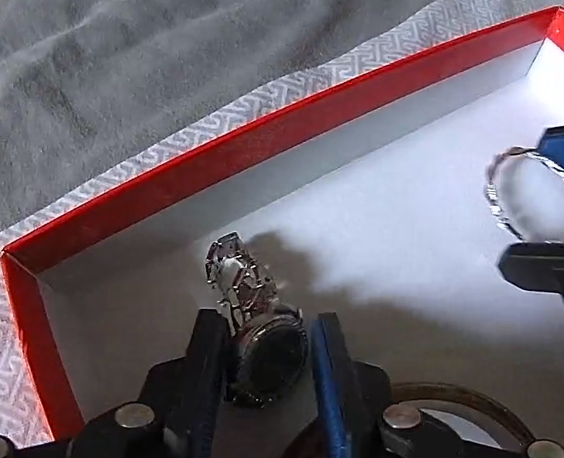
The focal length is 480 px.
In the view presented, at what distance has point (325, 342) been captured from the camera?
10.5 centimetres

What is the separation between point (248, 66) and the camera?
6.87 inches

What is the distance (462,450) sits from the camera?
69 millimetres

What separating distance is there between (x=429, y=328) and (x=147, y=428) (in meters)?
0.085

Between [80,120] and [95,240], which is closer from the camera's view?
[95,240]

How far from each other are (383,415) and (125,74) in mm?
154

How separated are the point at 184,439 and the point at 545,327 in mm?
113

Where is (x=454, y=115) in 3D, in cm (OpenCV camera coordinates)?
(6.3, -4.1, 16.3)

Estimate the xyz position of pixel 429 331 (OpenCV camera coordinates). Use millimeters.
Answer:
(42, 29, 129)

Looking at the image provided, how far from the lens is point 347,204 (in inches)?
5.70

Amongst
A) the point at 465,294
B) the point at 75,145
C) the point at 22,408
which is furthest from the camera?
the point at 75,145

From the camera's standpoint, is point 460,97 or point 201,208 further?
point 460,97

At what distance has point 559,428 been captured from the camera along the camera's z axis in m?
0.116

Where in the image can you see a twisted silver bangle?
(539, 198)

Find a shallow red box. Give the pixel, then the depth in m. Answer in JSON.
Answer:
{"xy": [256, 132], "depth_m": 0.116}

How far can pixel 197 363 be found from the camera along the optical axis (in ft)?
0.310

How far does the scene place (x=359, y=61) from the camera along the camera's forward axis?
0.573ft

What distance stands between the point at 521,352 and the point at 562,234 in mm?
47

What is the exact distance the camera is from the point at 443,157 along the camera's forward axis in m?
0.155

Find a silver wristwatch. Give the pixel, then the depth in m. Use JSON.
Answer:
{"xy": [256, 333], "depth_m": 0.109}
